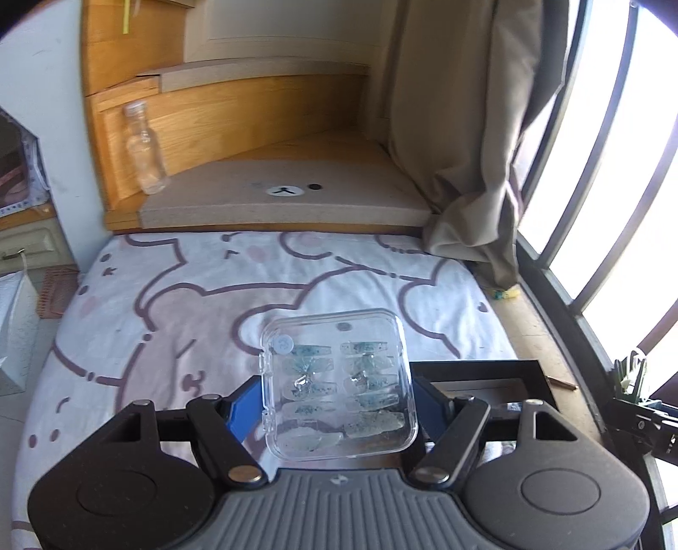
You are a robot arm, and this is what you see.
Of the surface at (267,117) and the surface at (196,391), which sits deeper in the scene?
When the surface at (267,117) and the surface at (196,391) are compared by camera distance, the farther is the surface at (267,117).
Please verify whether the lens is less than 100cm from the surface at (466,250). Answer yes or no.
Yes.
How far would I have to move to get from the surface at (110,302) to the surface at (267,117) in a straight line?
Taking depth into account, the surface at (110,302) and the surface at (267,117) are 56.4cm apart.
Which is the more distant of the surface at (231,161) and the surface at (110,302)?
Between the surface at (231,161) and the surface at (110,302), the more distant from the lens is the surface at (231,161).
